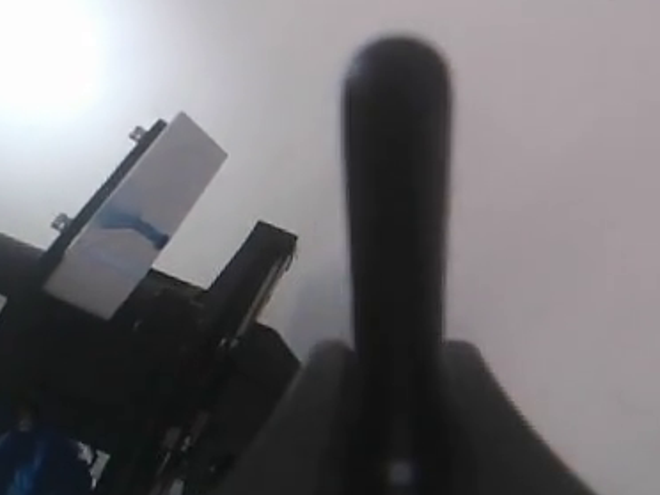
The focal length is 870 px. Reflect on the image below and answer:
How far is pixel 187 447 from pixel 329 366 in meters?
0.208

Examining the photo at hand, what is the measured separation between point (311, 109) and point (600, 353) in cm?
20.6

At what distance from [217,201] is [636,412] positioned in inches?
9.44

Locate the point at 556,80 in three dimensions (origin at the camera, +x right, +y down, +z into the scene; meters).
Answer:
(0.101, -0.074, 0.382)

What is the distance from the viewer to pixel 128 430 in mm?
300

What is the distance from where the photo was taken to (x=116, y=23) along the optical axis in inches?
23.12

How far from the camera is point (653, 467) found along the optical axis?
29.2cm

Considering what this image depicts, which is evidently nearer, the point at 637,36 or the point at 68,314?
the point at 68,314

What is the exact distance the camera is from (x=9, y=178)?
0.565 m

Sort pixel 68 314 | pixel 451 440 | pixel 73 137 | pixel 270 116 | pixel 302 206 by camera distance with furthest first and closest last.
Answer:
1. pixel 73 137
2. pixel 270 116
3. pixel 302 206
4. pixel 68 314
5. pixel 451 440

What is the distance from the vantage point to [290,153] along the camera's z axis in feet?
1.466

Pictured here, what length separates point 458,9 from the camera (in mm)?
432

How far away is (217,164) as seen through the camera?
11.82 inches

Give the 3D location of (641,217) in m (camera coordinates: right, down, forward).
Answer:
(0.120, -0.012, 0.333)

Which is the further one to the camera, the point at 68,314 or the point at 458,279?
the point at 458,279

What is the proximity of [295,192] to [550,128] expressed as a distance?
0.428ft

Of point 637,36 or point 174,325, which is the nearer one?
point 174,325

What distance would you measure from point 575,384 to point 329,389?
234 millimetres

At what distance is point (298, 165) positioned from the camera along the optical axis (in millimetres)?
440

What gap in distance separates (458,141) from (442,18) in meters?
0.079

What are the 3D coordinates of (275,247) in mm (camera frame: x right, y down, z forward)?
(-23, 0, 369)

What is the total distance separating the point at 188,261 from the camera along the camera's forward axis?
0.448 metres

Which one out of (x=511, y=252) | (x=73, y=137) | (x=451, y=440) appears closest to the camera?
(x=451, y=440)
